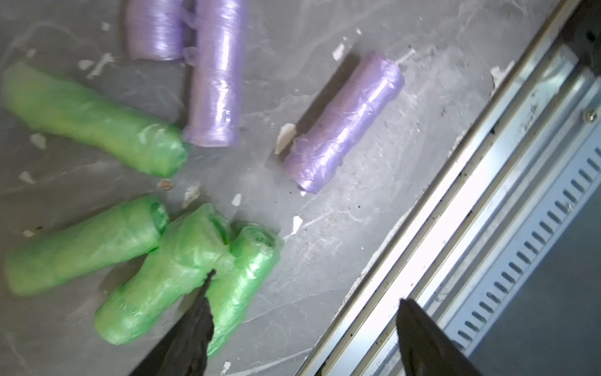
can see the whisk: No.
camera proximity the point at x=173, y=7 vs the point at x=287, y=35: point at x=173, y=7
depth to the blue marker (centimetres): No blue marker in this image.
